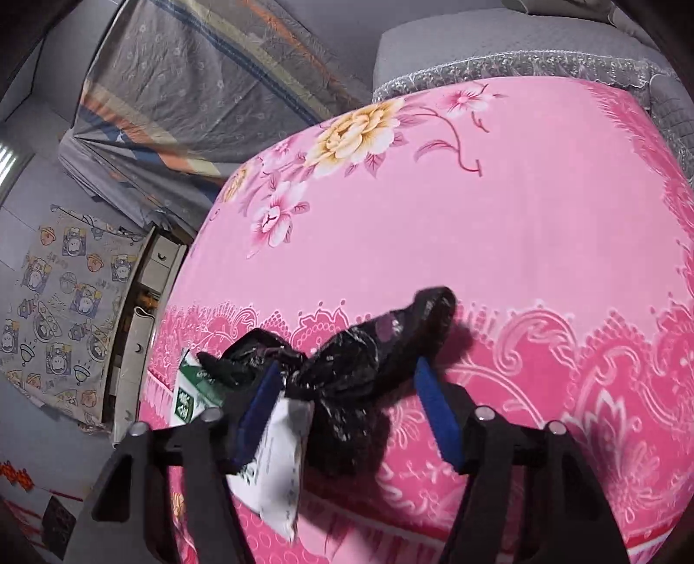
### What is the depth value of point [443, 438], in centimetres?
8 cm

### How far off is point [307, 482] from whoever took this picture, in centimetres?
15 cm

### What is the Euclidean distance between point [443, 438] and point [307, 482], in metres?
0.12 m

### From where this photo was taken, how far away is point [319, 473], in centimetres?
15 cm

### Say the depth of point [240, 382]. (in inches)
6 in

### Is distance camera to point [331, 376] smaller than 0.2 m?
yes

